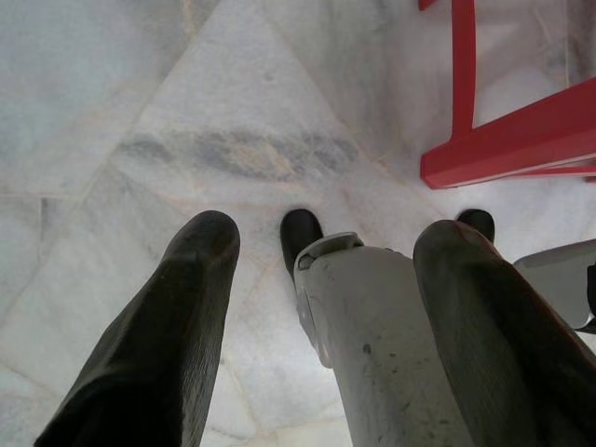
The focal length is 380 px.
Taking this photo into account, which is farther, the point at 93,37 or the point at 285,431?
the point at 285,431

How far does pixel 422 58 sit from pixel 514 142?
278 millimetres

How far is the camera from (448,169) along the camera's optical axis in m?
0.550

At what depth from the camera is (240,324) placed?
645 millimetres

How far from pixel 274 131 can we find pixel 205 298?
575 millimetres

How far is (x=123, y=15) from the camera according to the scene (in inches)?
23.28

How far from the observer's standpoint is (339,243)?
311mm

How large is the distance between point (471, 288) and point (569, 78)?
74.3 centimetres

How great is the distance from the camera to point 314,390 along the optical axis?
26.00 inches

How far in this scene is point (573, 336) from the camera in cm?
6.3

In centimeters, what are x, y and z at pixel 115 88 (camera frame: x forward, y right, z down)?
(60.3, -29.9, -22.0)

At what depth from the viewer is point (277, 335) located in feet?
2.130

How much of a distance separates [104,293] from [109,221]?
12.3cm

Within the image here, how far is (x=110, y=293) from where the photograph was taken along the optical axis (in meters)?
0.637

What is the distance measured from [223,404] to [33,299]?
0.365 meters

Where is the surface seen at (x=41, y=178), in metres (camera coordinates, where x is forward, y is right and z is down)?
(0.615, -0.425, -0.076)

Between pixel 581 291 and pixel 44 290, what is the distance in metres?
0.753

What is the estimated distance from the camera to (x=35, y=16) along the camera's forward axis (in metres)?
0.590

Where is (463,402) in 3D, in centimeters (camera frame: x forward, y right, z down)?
(7.5, 3.2, 3.5)
